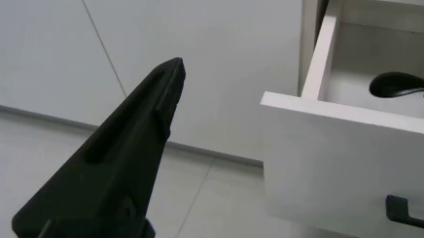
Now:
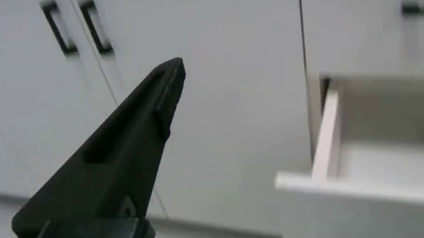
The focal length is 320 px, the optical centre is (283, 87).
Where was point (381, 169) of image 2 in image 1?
[371, 103]
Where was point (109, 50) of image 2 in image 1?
out of view
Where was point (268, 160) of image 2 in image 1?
[253, 85]
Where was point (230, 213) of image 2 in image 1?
[211, 135]
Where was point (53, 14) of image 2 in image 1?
out of view
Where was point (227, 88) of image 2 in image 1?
[212, 1]
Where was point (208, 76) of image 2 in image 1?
out of view
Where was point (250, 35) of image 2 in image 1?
out of view
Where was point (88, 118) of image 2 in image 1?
[55, 23]
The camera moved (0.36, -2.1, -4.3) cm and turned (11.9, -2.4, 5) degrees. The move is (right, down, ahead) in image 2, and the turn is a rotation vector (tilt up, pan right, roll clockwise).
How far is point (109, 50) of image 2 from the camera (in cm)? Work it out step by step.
Same point in image 1: out of view, so can't triangulate
Estimated depth ≈ 55.0 cm
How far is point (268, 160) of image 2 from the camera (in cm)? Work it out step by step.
Same point in image 1: (253, 85)
Lens distortion: small
With the camera's turn undone = (253, 85) rotated by (-11.9, 2.4, -5) degrees = (269, 154)
Parallax in y = 154 − 160 = -6 px, too small to triangulate
Estimated depth ≈ 60.6 cm
